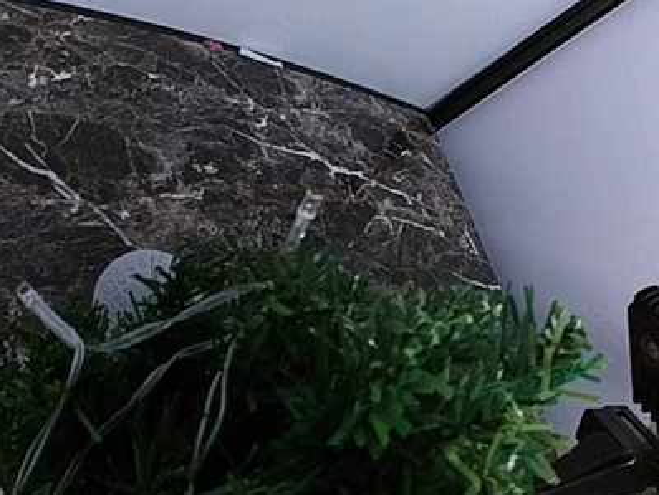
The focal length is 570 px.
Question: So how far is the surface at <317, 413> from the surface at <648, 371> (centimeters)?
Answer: Around 16.0 cm

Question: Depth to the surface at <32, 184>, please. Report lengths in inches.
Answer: Around 14.7 in

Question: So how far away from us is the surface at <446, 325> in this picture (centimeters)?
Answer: Around 11.9 cm

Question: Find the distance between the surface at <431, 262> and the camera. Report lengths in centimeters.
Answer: Around 68.7 cm

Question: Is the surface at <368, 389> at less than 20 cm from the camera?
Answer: Yes

